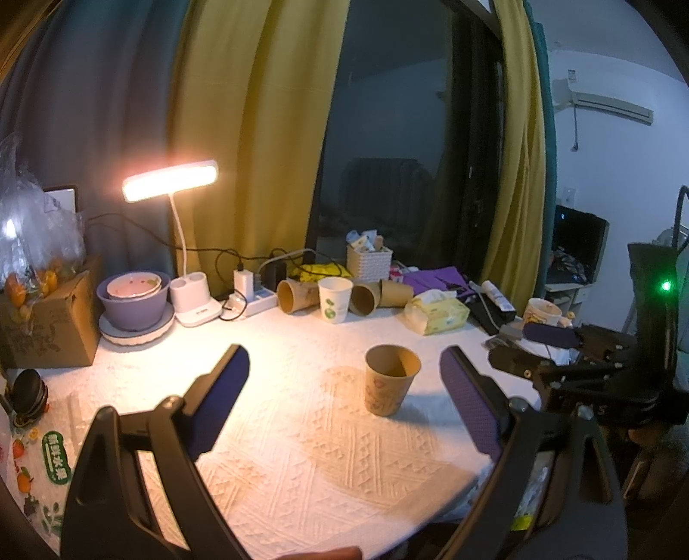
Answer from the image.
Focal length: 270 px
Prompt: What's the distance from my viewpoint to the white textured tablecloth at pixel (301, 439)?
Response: Around 275mm.

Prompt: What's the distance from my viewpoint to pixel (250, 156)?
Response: Around 485mm.

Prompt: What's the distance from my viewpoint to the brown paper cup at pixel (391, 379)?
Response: Around 289mm.

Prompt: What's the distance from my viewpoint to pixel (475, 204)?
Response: Around 1084mm.

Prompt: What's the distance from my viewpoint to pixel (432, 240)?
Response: Around 1236mm.

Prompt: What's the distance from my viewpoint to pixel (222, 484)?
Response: Around 192mm.

